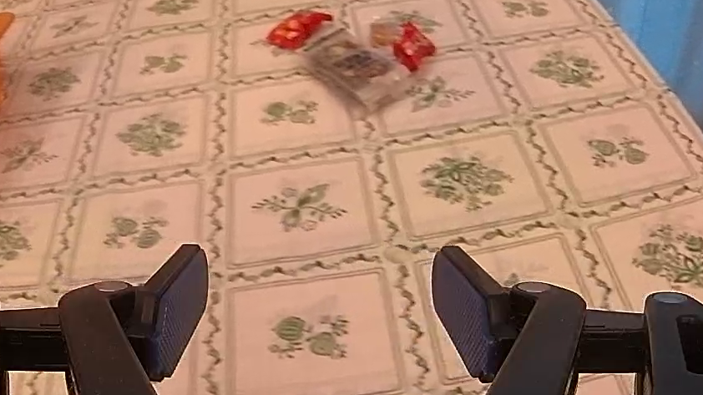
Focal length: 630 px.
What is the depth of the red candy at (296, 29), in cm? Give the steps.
Real size ~ 4.6 cm
Edges: (276, 47), (318, 11)
Size in pixels = sqrt((318 - 276)**2 + (47 - 11)**2) = 55 px
Depth = focal length * real size / size in pixels = 630 * 4.6 / 55 = 52.7 cm
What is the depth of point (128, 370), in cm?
6.9
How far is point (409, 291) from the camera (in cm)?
30.9
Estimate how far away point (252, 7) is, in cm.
54.1
